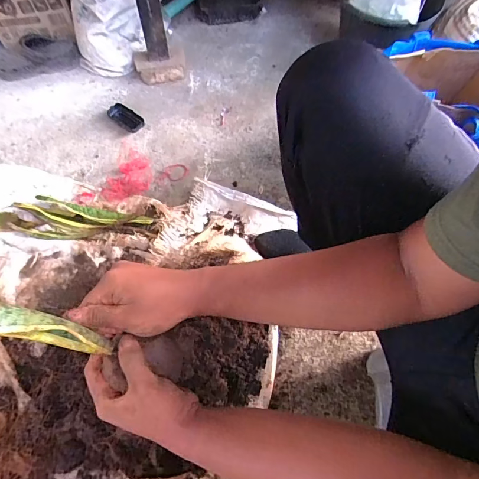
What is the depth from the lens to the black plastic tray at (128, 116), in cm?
96.8
